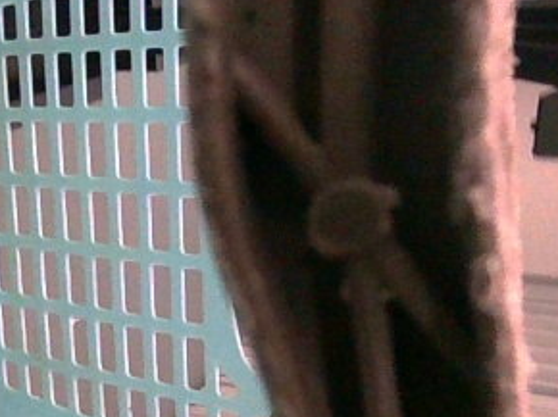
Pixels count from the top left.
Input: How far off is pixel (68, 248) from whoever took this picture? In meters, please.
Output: Estimated at 0.32 m.
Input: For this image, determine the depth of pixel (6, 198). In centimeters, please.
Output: Close to 34 cm.
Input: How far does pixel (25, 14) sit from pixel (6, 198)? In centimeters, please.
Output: ~8 cm
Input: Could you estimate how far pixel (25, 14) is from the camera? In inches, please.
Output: Roughly 12 in.
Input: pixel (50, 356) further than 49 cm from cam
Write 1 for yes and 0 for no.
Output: 0
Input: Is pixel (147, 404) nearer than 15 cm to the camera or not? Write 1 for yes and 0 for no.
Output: 0
